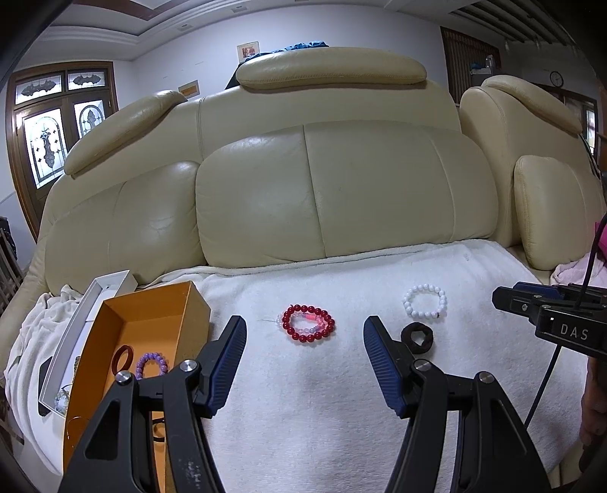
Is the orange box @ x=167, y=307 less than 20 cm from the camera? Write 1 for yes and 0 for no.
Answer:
0
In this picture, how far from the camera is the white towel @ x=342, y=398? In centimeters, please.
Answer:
20.1 cm
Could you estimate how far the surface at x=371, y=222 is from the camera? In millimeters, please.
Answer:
384 mm
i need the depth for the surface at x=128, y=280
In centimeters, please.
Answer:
38.1 cm
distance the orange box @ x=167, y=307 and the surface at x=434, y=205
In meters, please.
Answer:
0.491 m
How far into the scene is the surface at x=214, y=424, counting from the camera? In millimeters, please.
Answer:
187 mm
